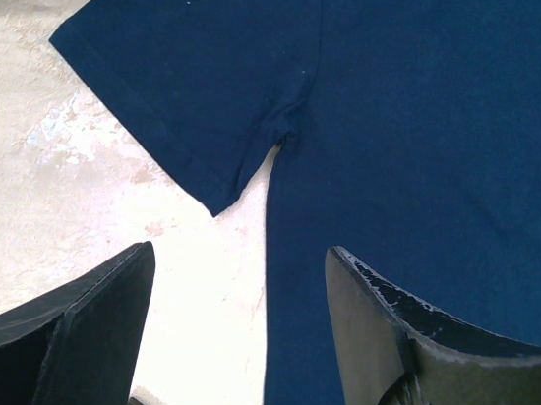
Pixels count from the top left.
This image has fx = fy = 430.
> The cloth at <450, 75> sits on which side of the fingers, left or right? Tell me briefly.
Right for the cloth at <450, 75>.
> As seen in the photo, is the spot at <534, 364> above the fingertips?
No.
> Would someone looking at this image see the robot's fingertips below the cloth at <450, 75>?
Yes.
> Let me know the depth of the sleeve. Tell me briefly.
About 11.8 inches from the camera.
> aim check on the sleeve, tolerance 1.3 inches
no
